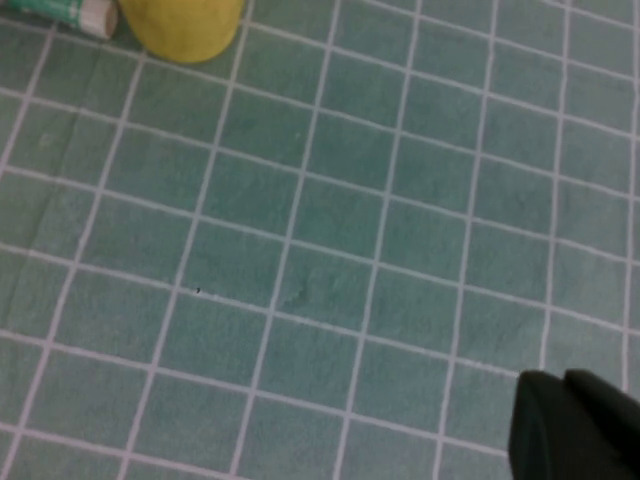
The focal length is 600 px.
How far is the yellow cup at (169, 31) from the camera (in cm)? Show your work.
Real span ~ 5.3 cm
Edge pixels: (133, 31), (235, 31)
Span in pixels = 235 - 133 = 102 px
Depth = focal length * real span / span in pixels = 600 * 5.3 / 102 = 31.2 cm
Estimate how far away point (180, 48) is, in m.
0.321
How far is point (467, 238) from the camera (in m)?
0.345
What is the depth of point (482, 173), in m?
0.359
